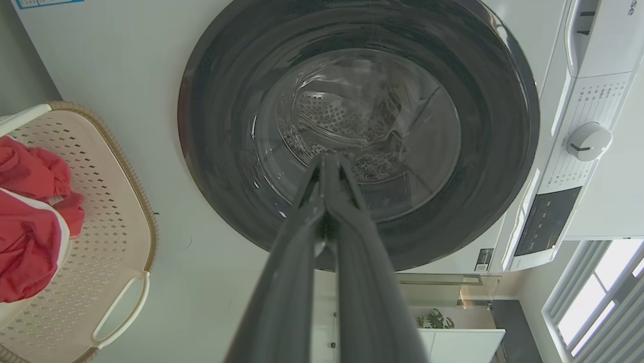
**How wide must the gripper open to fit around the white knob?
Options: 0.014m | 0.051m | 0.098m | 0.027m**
0.051m

